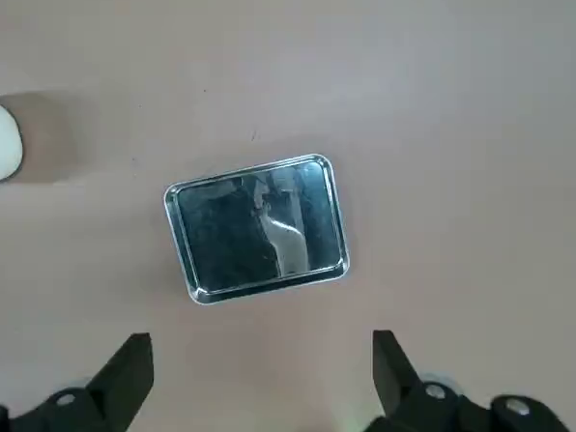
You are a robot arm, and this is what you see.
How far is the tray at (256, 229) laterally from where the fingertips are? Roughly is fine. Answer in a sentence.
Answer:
The TCP must translate sideways to align with the tray at (256, 229), by 4 cm left.
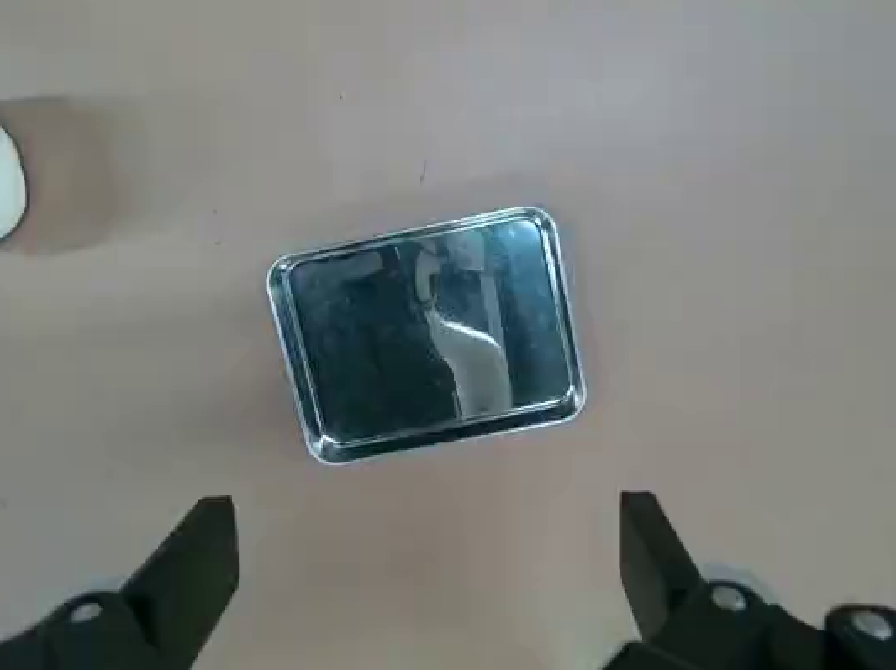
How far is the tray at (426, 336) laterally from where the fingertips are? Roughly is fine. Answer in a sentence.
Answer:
The TCP must translate sideways to align with the tray at (426, 336), by 3 cm left.
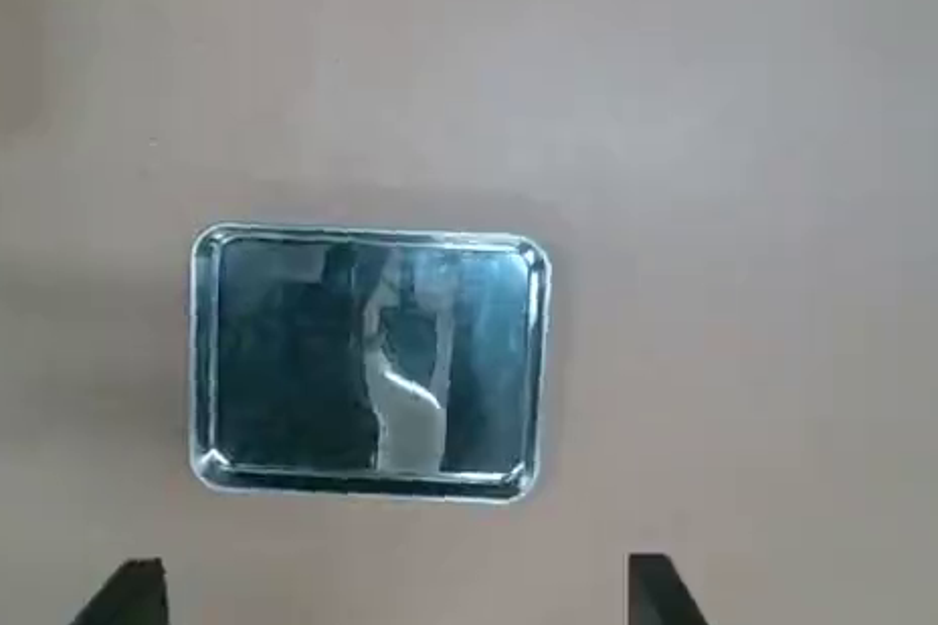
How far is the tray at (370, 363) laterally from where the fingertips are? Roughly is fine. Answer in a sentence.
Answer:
The TCP must translate sideways to align with the tray at (370, 363), by 5 cm left.
